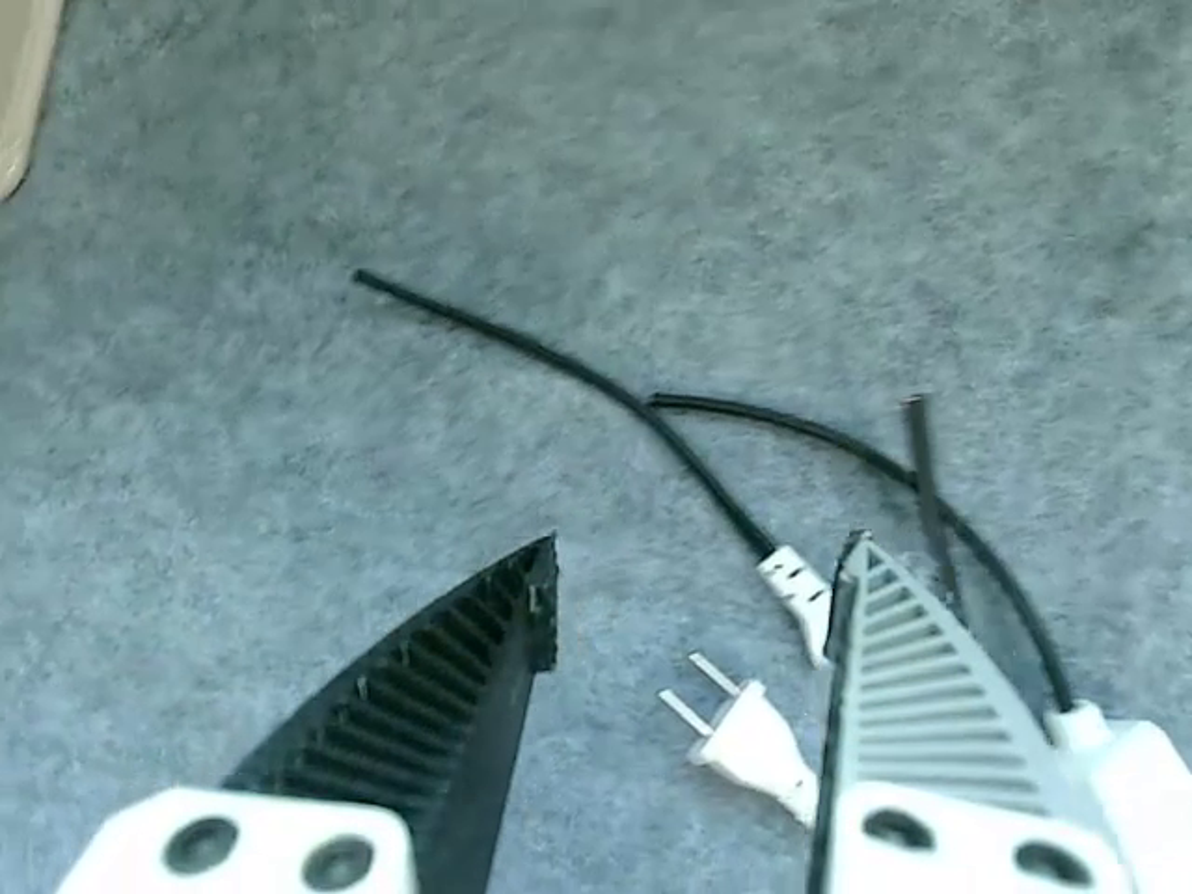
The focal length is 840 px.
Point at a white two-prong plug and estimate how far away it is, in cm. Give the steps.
Position in the image: (745, 736)
Endpoints: (716, 770), (790, 729)
Size in the image = √((790 - 716)² + (770 - 729)²) = 85 px
Physical size ≈ 2.2 cm
Depth = focal length × physical size / size in the image = 840 × 2.2 / 85 = 21.7 cm
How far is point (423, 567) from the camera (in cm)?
23.3
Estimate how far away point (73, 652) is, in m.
0.252
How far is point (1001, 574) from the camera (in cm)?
20.5
